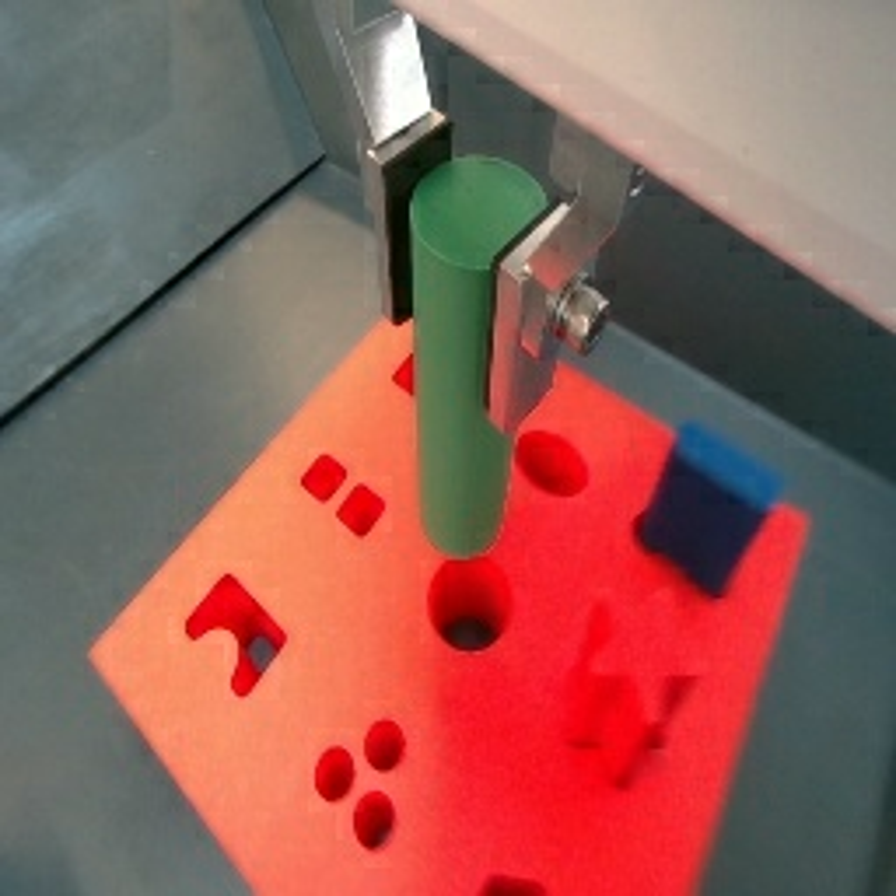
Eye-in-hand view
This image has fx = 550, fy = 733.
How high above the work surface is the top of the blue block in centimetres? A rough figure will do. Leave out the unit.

10

